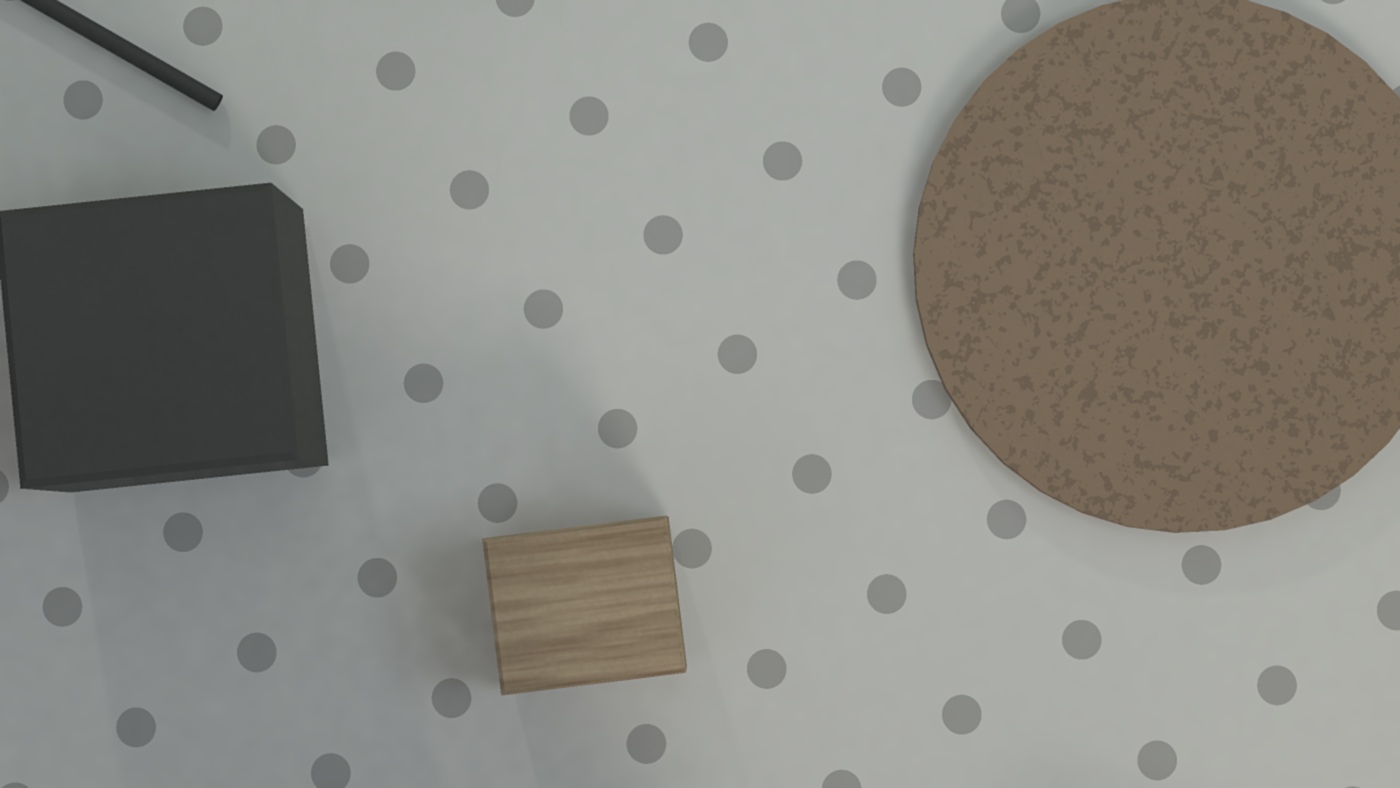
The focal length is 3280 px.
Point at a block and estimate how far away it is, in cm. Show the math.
Pixel: (584, 605)
Edge pixels: (492, 616), (677, 593)
Span in pixels = √((677 - 492)² + (616 - 593)²) = 186 px
Actual span ≈ 2.8 cm
Distance = focal length · actual span / span in pixels = 3280 · 2.8 / 186 = 49.4 cm
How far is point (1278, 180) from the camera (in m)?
0.526
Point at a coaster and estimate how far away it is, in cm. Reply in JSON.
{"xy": [1171, 263], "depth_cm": 52.5}
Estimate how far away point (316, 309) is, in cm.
52.9
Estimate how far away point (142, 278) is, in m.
0.488
